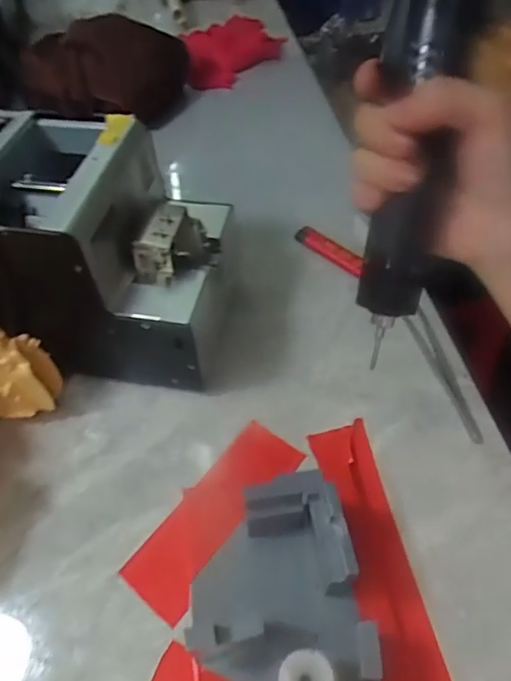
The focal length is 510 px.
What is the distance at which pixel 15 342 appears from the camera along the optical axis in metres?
0.322

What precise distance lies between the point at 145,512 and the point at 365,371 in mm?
188

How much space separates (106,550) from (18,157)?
0.276 metres

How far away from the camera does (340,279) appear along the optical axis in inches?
17.64

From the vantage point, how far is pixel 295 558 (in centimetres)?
29.8

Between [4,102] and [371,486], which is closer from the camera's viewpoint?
[371,486]

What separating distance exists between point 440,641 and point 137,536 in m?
0.184

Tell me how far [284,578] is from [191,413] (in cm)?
13.1

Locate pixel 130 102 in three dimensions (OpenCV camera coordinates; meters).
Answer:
(-0.151, -0.287, 0.611)

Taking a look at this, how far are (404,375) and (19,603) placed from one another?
11.68 inches

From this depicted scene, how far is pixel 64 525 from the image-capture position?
0.325 metres

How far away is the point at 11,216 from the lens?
35.9cm

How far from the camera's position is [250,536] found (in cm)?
30.5

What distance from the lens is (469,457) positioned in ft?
1.121

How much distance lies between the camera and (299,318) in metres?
0.424

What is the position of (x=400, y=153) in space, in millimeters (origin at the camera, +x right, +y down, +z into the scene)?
(70, -90, 246)

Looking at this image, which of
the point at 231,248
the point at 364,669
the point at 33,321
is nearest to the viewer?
the point at 364,669

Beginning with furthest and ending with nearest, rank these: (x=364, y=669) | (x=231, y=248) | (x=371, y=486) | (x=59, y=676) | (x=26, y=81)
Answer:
1. (x=26, y=81)
2. (x=231, y=248)
3. (x=371, y=486)
4. (x=59, y=676)
5. (x=364, y=669)

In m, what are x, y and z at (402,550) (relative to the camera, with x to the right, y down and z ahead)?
(0.087, 0.125, 0.302)

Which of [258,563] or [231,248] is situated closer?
[258,563]

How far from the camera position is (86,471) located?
34.8 cm

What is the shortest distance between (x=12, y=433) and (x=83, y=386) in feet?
0.194
